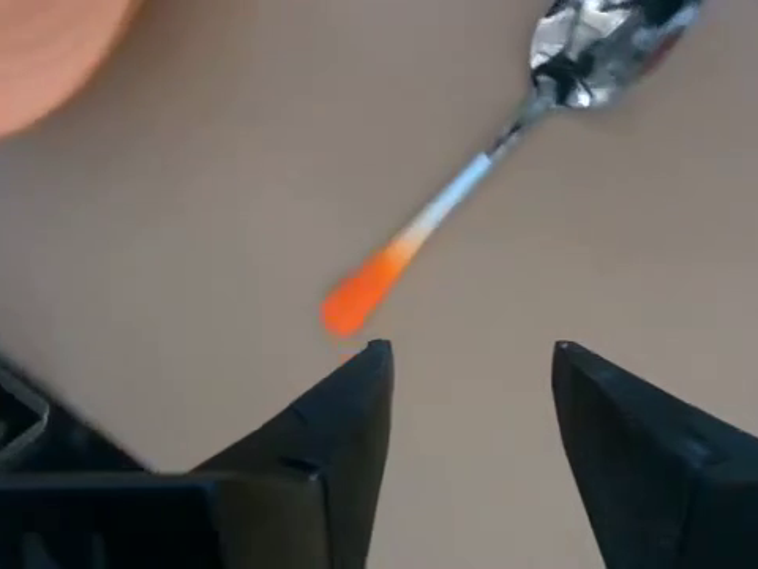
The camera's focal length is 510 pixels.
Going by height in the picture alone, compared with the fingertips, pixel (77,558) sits lower.
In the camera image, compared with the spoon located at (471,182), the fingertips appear lower.
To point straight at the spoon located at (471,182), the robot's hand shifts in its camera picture up.
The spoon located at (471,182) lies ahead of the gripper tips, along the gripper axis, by 7.6 cm.
